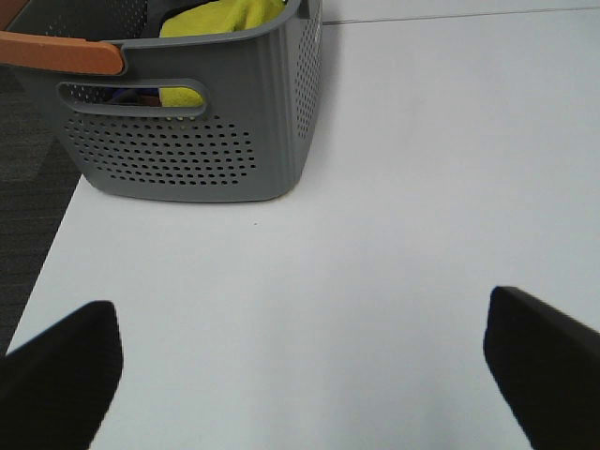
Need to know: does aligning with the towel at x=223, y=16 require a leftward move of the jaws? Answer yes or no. Yes
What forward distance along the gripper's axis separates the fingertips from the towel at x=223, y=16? Ignoring sideways offset, the towel at x=223, y=16 is ahead of the fingertips along the gripper's pointing direction by 0.435 metres.
